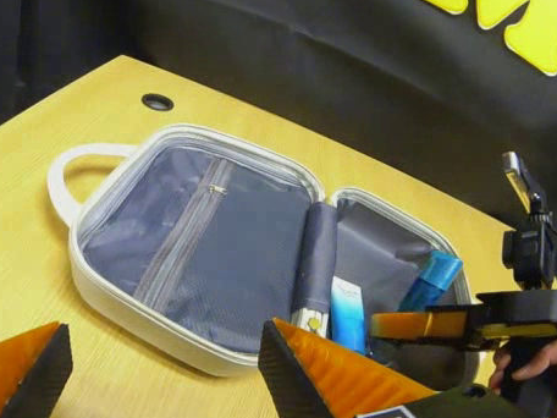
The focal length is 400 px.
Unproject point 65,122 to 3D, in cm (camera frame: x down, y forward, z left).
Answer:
(-12.2, 42.2, 26.5)

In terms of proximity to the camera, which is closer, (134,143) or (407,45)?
(134,143)

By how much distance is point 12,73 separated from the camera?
592mm

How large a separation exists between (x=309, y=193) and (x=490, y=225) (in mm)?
535

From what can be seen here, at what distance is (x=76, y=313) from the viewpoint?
0.878 ft

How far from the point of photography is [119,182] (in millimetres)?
309

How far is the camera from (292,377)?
119mm

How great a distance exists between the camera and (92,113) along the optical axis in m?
0.462

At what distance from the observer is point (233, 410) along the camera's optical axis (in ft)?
0.899

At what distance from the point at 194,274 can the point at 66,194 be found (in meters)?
0.140

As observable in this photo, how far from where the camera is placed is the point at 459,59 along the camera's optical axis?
57.9 cm

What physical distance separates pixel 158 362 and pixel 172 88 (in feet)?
1.663

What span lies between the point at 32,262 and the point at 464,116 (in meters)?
0.713

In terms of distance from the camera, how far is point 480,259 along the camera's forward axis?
62.9 cm

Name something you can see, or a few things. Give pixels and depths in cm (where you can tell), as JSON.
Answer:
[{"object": "dark tube", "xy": [315, 267], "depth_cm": 34.8}, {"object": "blue tube", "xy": [433, 280]}, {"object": "suitcase", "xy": [178, 260], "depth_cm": 30.5}]

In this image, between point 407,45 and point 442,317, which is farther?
point 407,45

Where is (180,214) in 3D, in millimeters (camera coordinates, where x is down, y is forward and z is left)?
(6, 344, 89)

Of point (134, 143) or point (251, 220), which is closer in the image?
point (251, 220)
